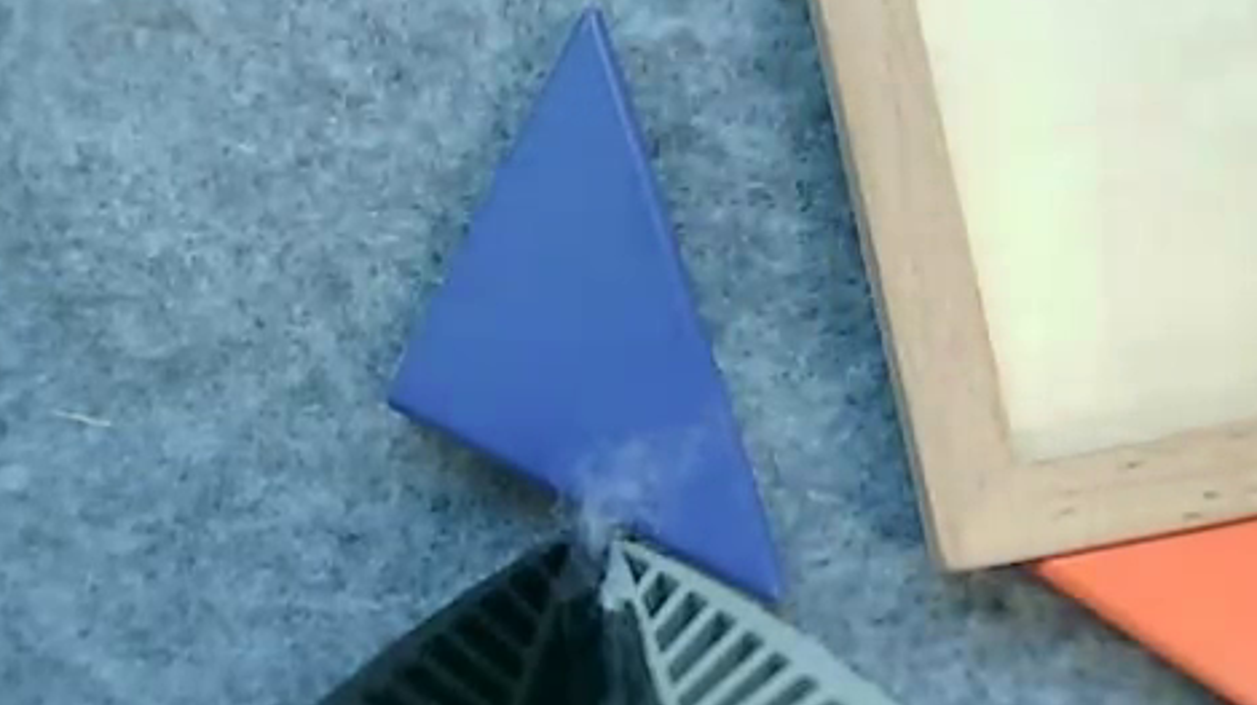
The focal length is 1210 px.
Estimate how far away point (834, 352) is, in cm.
12.9
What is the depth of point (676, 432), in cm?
12.1
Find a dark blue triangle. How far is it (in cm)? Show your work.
Pixel: (588, 344)
Edges: (390, 401), (692, 300)
Apparent size = sqrt((692 - 390)**2 + (401 - 300)**2) = 318 px
Real size ~ 3.2 cm
Distance from the camera = focal length * real size / apparent size = 1210 * 3.2 / 318 = 12.2 cm
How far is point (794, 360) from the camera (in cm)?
12.9
